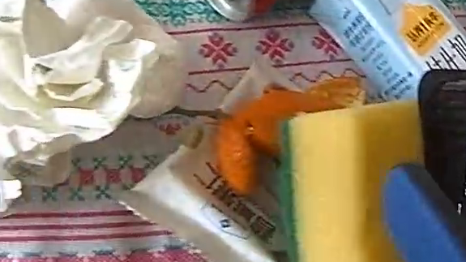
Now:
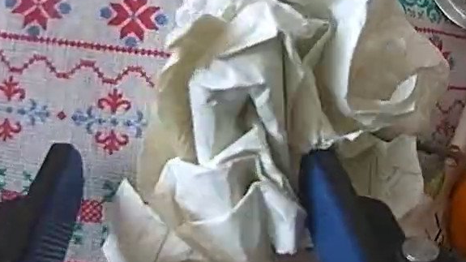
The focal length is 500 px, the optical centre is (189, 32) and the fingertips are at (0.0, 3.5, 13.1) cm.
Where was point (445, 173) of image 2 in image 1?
[203, 130]
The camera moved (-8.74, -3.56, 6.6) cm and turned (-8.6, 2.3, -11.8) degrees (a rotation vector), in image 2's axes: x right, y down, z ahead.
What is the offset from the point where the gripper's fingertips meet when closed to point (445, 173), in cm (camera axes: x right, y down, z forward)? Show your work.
Match in image 1: (203, 130)
Lens distortion: too large to triangulate
Estimated depth ≈ 13.7 cm
Right of the camera ≈ 8.0 cm
Down from the camera ≈ 4.4 cm
From the fingertips = (right, down, depth) - fingertips = (8.0, 4.4, 13.7) - (0.0, 3.5, 13.1) = (8.0, 0.9, 0.6) cm
Between the fingers? no
